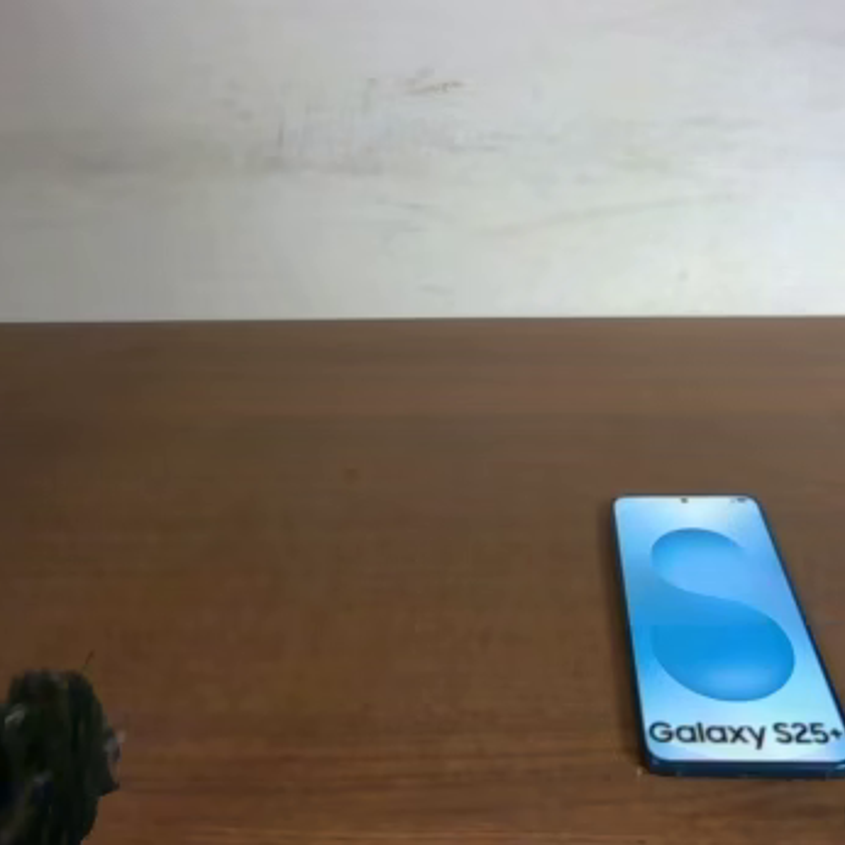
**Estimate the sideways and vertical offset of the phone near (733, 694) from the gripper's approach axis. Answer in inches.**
The gripper should go 4 inches to the right and 6 inches down.

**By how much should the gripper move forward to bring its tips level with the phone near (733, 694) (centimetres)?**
16 centimetres or so.

